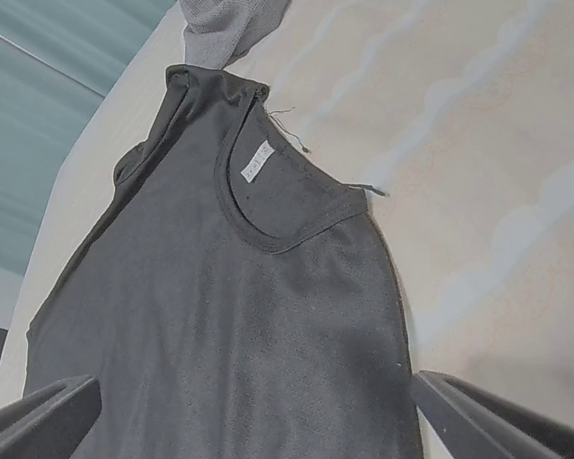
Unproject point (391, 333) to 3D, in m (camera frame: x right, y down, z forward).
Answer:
(0.044, 0.043, 0.142)

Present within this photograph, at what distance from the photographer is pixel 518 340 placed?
11.0 centimetres

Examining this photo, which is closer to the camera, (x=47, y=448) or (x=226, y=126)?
(x=47, y=448)

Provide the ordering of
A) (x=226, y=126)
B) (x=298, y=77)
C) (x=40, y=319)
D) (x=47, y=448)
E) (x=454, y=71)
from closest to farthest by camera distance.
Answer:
(x=47, y=448), (x=454, y=71), (x=298, y=77), (x=226, y=126), (x=40, y=319)

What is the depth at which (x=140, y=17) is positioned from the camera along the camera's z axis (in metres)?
1.311

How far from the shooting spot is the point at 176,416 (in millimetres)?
204

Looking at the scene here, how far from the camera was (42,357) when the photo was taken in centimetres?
44.6

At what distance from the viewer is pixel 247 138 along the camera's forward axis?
10.92 inches

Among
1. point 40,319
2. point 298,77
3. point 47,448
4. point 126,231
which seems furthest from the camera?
point 40,319

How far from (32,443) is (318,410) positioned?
0.117 m

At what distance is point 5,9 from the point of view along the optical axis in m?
1.056

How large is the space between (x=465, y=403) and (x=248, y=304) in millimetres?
142

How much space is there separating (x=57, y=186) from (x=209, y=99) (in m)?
1.107

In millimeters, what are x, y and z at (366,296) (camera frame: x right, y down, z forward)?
(36, 30, 154)

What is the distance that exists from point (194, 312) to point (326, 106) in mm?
170

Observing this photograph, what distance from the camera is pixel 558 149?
121 millimetres

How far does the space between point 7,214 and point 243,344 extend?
2.388m

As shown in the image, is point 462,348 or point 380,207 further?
point 380,207

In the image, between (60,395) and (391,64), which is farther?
(391,64)

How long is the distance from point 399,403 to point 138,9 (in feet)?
5.604

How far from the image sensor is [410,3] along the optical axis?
0.211 m

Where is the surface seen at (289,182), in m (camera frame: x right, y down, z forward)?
(0.002, -0.031, 0.224)

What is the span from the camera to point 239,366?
0.613ft
